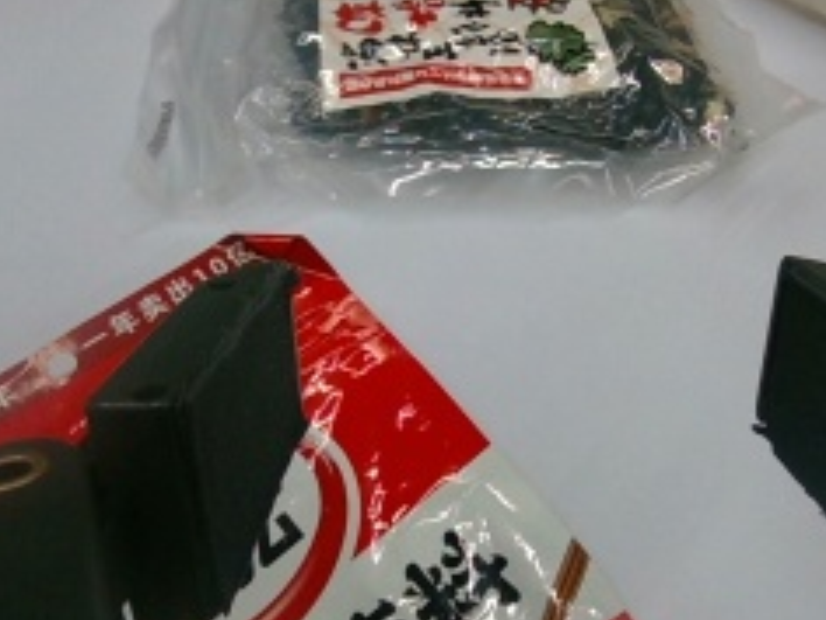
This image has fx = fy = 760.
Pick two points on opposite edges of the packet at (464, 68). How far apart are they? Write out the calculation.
True size ≈ 27.0 cm
Edge pixels: (152, 68), (757, 68)
Apparent size = 757 - 152 = 605 px
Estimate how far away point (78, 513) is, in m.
0.067
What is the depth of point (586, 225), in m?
0.296
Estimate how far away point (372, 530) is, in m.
0.202
